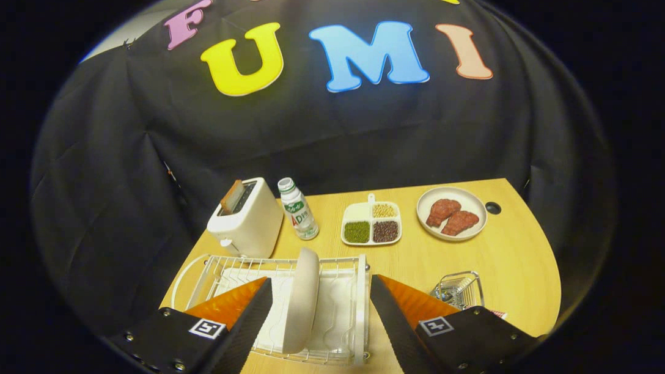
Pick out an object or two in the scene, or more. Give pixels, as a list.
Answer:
- dish rack (356, 291)
- white plate (302, 300)

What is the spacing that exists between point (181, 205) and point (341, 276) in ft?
2.87

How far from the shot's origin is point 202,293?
38.4 centimetres

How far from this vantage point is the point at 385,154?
681mm

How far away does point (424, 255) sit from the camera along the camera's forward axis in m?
0.40

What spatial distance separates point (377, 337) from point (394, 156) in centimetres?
62.6

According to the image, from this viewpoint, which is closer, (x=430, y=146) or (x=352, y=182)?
(x=430, y=146)

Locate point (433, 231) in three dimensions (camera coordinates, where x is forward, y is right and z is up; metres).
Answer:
(0.422, 0.242, -0.118)

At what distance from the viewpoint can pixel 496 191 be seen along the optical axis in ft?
1.65

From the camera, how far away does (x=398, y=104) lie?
22.34 inches

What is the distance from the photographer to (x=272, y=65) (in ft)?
1.62

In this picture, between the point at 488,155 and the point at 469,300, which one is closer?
the point at 469,300

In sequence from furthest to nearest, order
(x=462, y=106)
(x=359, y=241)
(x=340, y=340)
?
(x=462, y=106) > (x=359, y=241) > (x=340, y=340)

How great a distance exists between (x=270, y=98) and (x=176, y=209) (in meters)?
0.73

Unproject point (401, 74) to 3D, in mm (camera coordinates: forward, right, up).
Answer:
(503, 217, 404)

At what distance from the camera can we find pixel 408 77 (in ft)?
1.66

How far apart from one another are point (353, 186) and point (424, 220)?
34.6 cm

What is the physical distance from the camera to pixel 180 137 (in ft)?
2.04
